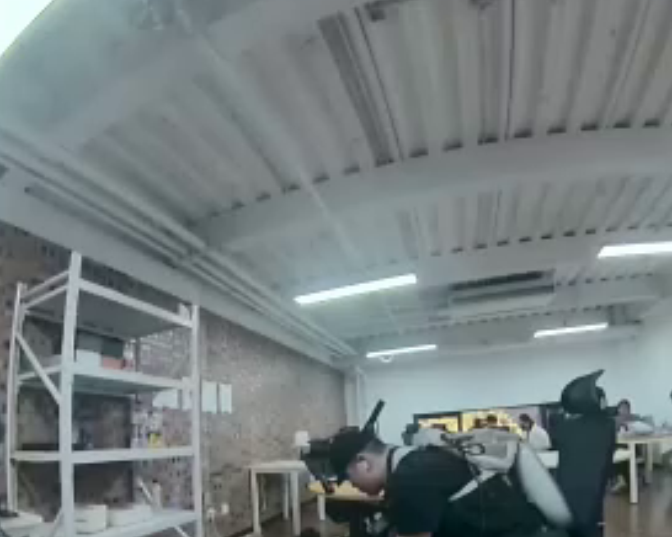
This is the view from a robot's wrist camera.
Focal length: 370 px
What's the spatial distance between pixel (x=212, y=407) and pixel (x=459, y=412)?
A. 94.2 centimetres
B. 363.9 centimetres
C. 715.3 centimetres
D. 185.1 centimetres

B. 363.9 centimetres

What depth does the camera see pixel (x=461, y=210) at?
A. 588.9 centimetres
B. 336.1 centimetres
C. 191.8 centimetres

B. 336.1 centimetres

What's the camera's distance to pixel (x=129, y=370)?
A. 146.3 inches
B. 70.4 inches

B. 70.4 inches

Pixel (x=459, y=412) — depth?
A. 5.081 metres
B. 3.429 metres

A. 5.081 metres

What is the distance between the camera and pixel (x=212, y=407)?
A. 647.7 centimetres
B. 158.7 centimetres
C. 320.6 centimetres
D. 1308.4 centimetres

C. 320.6 centimetres

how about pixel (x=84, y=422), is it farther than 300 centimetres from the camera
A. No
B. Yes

A. No

